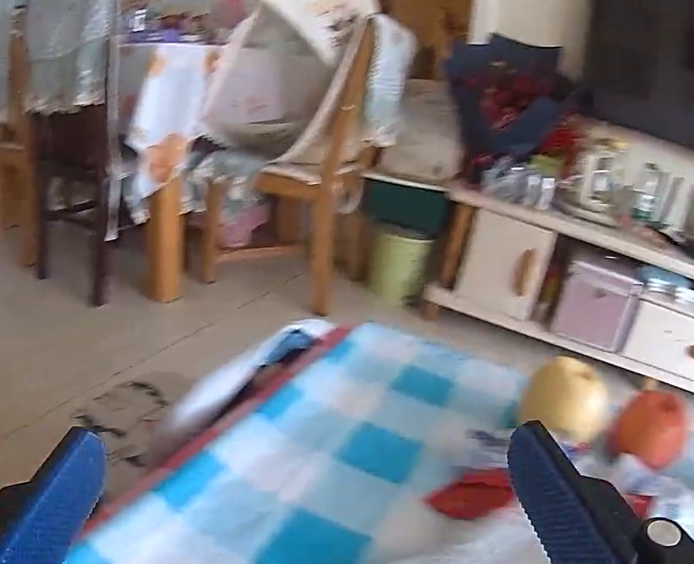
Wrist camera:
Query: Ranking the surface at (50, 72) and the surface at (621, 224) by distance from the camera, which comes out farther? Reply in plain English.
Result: As for the surface at (50, 72) and the surface at (621, 224), the farther away is the surface at (621, 224).
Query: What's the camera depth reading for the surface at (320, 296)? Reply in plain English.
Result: The estimated depth of the surface at (320, 296) from the camera is 1.56m.
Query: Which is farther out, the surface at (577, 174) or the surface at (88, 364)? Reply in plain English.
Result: Between the surface at (577, 174) and the surface at (88, 364), the one lying at greater depth is the surface at (577, 174).
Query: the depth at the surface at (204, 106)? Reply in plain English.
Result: From the viewpoint of this photo, the surface at (204, 106) is 1.31m away.
